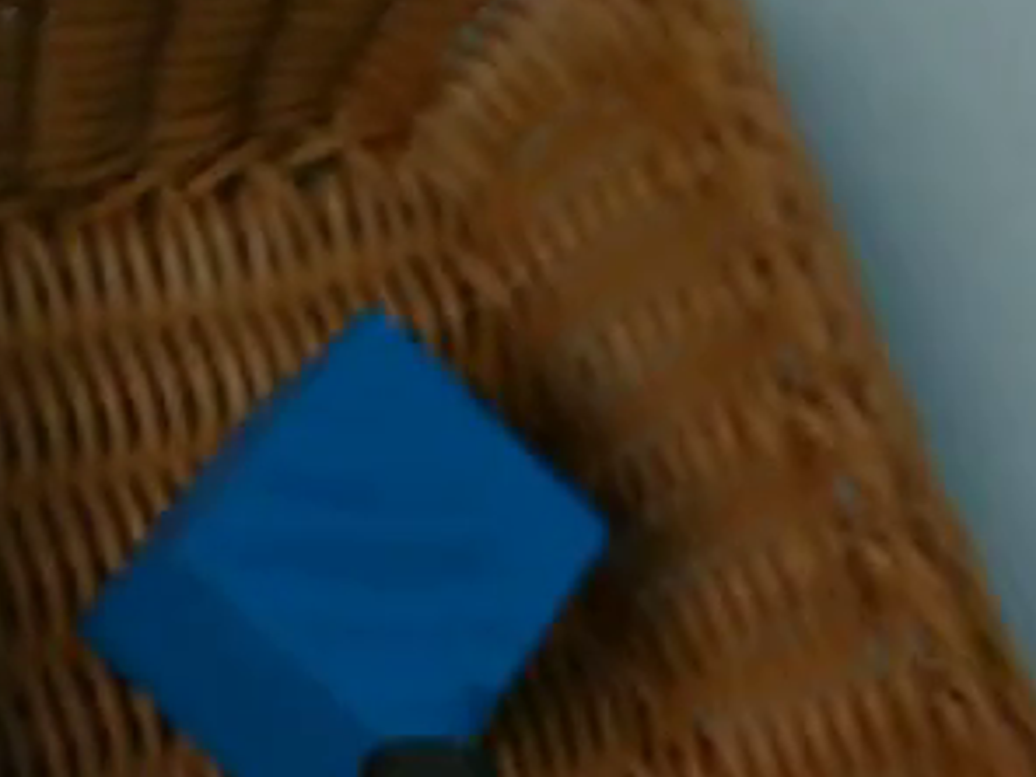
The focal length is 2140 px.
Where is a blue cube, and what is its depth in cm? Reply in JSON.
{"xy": [362, 572], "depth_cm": 31.5}
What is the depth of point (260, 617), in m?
0.307
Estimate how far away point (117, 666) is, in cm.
34.7
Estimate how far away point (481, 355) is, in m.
0.395
